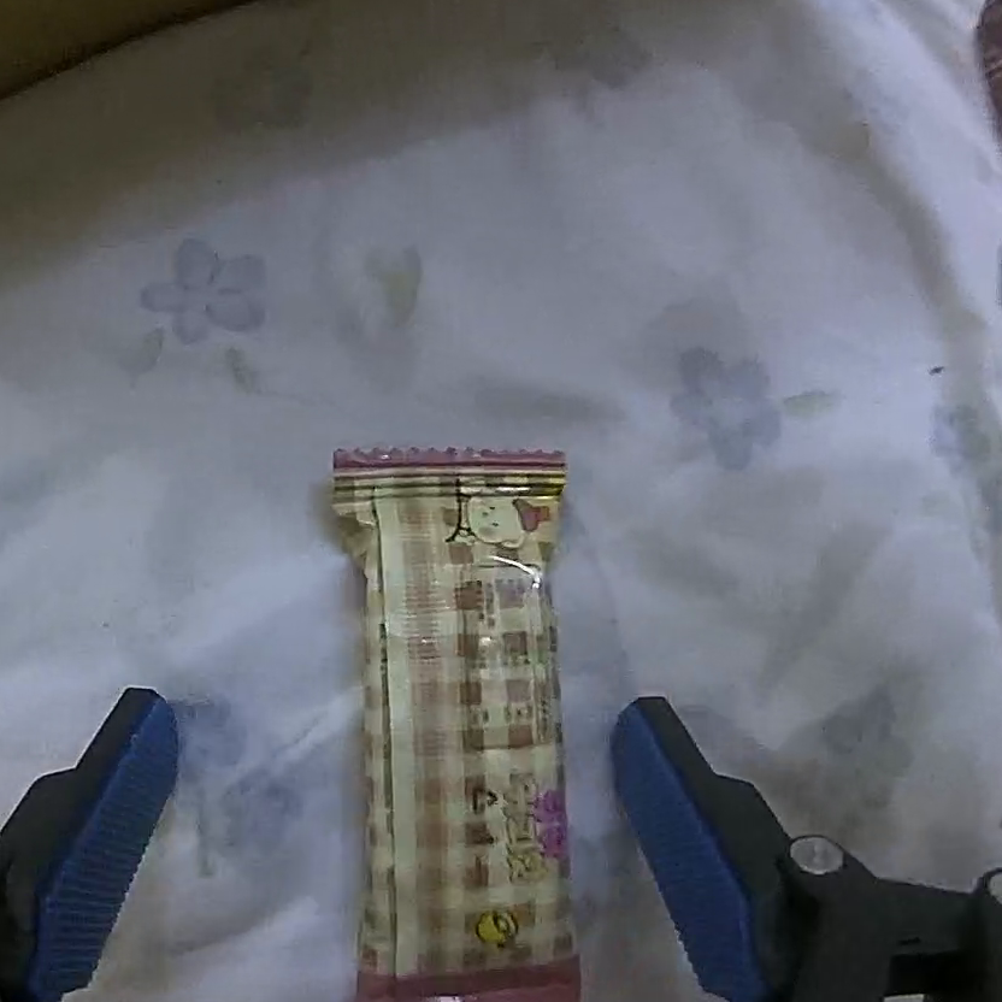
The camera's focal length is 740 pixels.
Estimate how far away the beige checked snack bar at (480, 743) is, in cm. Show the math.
Real size ≈ 3.0 cm
Opposite edges: (364, 747), (561, 741)
Size in pixels = √((561 − 364)² + (747 − 741)²) = 197 px
Distance from the camera = focal length × real size ÷ size in pixels = 740 × 3.0 ÷ 197 = 11.3 cm
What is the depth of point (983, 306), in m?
0.121
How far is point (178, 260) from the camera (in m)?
0.125
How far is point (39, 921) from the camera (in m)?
0.063
